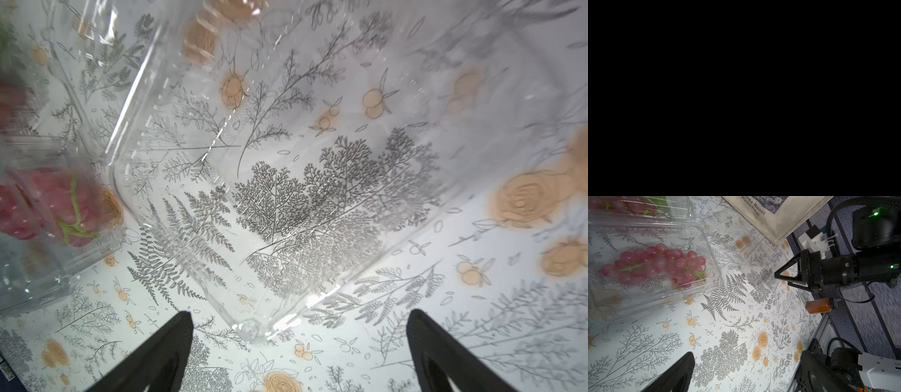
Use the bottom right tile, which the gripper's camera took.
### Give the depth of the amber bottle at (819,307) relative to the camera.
Around 453 mm.

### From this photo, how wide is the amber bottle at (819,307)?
55 mm wide.

